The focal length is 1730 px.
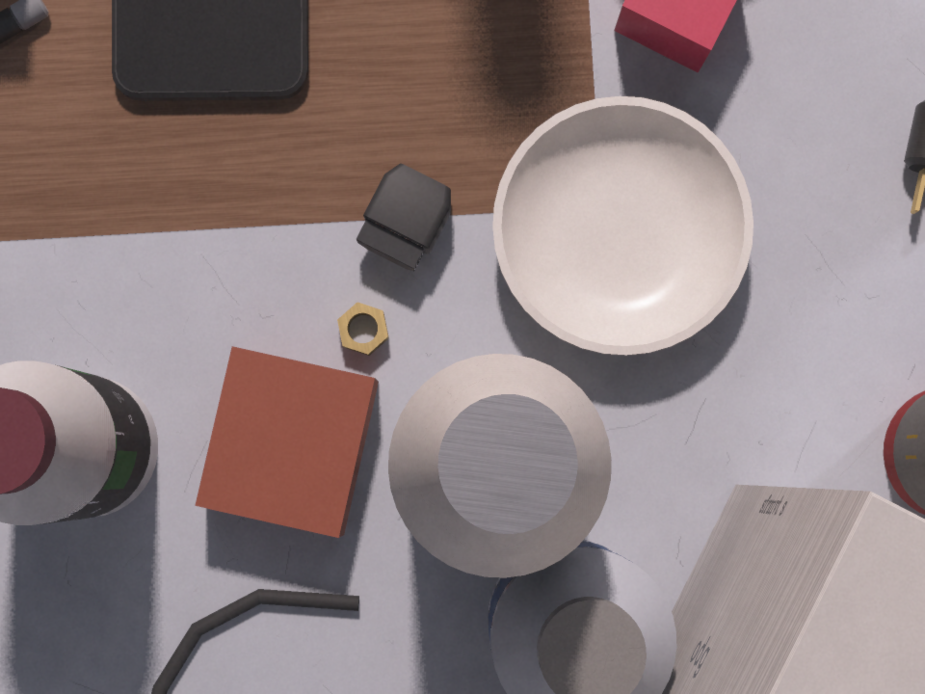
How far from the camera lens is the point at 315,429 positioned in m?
0.577

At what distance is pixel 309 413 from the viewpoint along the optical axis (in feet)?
1.895

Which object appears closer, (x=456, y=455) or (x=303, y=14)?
(x=456, y=455)

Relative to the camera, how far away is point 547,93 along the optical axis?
611 mm

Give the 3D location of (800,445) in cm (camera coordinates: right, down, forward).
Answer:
(11.7, 3.4, 60.2)

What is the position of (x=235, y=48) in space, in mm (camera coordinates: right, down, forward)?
(-79, -104, 604)

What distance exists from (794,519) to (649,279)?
0.152 meters

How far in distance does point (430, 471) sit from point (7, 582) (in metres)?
0.231

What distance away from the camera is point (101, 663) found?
1.959 ft

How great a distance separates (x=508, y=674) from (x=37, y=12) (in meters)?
0.284

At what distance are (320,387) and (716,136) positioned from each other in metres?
0.159

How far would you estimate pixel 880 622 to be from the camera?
1.300ft

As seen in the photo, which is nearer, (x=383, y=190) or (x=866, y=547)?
(x=866, y=547)

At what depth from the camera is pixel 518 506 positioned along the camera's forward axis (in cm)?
37.0

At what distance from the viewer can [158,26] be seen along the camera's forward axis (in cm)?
60.4

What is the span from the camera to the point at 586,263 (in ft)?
1.976

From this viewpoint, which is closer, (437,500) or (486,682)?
(437,500)
